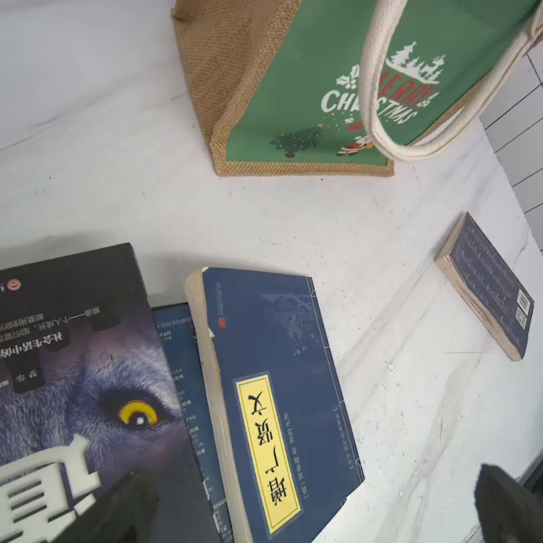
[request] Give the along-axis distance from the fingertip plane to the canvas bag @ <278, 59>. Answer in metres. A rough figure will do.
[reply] 0.20 m.
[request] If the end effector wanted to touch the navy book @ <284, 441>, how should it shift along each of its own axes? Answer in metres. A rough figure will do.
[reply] Left 0.02 m, then down 0.11 m, then forward 0.11 m.
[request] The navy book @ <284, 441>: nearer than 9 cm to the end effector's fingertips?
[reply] No.
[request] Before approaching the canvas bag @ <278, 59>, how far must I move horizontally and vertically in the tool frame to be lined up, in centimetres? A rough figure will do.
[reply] Left 2 cm, then up 12 cm.
